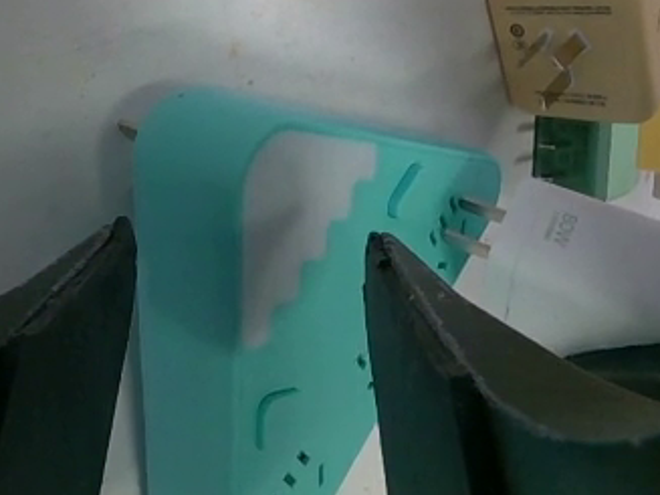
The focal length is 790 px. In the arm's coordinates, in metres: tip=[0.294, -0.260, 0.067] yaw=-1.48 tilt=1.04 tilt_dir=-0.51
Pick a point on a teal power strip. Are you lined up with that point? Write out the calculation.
Teal power strip: at (263, 196)
Spot straight below the gripper: (201, 235)
Error right in the picture ≈ 0.010 m
Error up in the picture ≈ 0.008 m
Picture right, in the arm's axes = (cos(yaw), sin(yaw)) = (cos(-1.48), sin(-1.48)) = (0.091, -0.996)
Picture up, in the arm's axes = (-sin(yaw), cos(yaw)) = (0.996, 0.091)
Move = error right × picture right + error up × picture up = 0.010 × (0.091, -0.996) + 0.008 × (0.996, 0.091) = (0.009, -0.009) m
Target = tip + move = (0.294, -0.260) + (0.009, -0.009) = (0.303, -0.269) m
Length of the move = √(0.009² + (-0.009)²) = 0.013 m
Lined up (within 0.02 m)? 0.013 < 0.02, so yes
